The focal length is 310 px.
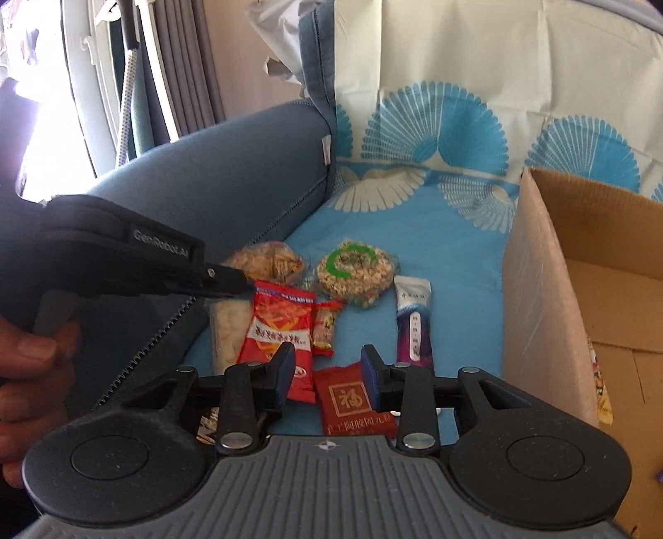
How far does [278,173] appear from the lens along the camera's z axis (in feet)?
1.340

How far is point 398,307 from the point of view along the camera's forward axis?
0.306 m

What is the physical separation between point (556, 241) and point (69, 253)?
25.2 cm

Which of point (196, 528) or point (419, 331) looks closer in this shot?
point (196, 528)

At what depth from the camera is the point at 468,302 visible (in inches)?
11.97

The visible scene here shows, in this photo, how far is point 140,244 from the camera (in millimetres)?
106

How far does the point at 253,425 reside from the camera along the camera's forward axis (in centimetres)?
6.3

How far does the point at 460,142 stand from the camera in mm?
465

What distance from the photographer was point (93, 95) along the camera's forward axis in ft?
2.070

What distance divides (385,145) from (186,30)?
2.349 feet

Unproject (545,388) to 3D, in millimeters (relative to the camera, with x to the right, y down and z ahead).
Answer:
(110, 55, 120)

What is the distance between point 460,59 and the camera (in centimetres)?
40.2

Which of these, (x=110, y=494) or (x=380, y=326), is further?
(x=380, y=326)

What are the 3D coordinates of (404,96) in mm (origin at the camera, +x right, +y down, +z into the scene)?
(134, -317, 463)

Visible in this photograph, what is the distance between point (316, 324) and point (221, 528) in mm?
256

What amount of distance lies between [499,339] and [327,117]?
0.477 meters

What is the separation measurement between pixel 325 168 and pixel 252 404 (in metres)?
0.527

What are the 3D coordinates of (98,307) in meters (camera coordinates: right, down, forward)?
(-0.187, 0.024, 0.201)

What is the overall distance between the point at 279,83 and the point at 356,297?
0.740 meters

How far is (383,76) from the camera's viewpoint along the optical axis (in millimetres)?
459

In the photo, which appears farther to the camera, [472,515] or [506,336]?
[506,336]

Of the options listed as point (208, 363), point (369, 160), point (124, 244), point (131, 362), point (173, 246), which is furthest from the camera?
point (369, 160)

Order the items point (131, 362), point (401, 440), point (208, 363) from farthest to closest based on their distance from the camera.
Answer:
point (208, 363) → point (131, 362) → point (401, 440)
